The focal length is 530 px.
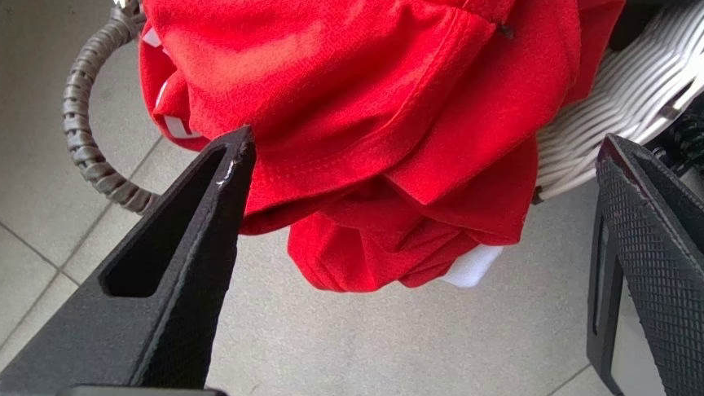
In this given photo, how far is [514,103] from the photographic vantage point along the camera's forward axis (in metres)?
0.176

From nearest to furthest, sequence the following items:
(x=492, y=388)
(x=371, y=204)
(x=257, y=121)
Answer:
1. (x=257, y=121)
2. (x=371, y=204)
3. (x=492, y=388)

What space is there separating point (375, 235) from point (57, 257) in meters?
0.669

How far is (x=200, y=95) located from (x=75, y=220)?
0.645 metres

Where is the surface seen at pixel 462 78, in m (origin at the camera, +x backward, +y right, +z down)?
(-0.174, 0.037, -0.040)

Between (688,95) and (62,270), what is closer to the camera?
(688,95)

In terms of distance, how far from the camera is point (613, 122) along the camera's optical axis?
28.2 centimetres

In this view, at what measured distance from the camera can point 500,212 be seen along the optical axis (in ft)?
0.759

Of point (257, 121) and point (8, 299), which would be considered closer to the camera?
point (257, 121)

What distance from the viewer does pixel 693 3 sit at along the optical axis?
274 millimetres

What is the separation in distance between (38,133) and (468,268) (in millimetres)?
635

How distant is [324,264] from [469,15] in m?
0.157

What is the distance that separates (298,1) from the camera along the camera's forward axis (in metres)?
0.165

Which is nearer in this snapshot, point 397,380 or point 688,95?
point 688,95

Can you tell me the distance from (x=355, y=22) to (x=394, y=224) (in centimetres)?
10.0

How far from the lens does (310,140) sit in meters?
0.181

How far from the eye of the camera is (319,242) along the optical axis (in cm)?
27.5

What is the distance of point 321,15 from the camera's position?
16.5cm

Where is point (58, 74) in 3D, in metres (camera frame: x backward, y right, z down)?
(-0.668, -0.363, -0.154)

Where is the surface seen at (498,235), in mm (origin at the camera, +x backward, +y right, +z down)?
(-242, 68, 17)

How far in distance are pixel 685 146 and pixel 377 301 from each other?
16.68 inches

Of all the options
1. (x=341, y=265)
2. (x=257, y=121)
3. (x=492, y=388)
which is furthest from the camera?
(x=492, y=388)

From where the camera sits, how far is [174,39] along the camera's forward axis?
18.0cm
